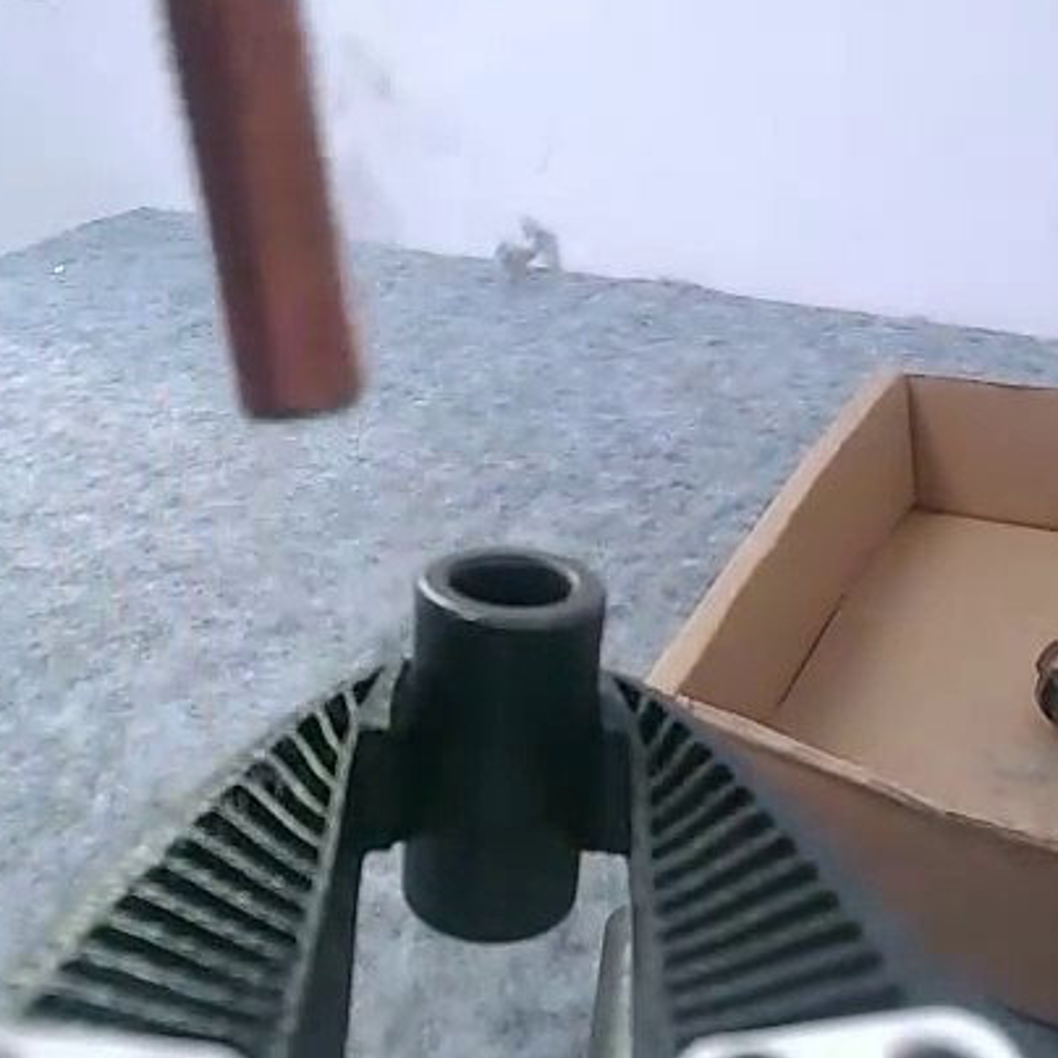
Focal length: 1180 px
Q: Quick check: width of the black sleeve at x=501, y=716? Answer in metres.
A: 0.019 m.
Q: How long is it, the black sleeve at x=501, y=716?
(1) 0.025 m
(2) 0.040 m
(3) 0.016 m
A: 2
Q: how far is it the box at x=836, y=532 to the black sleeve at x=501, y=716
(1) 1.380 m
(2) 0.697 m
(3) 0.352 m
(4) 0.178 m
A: 4
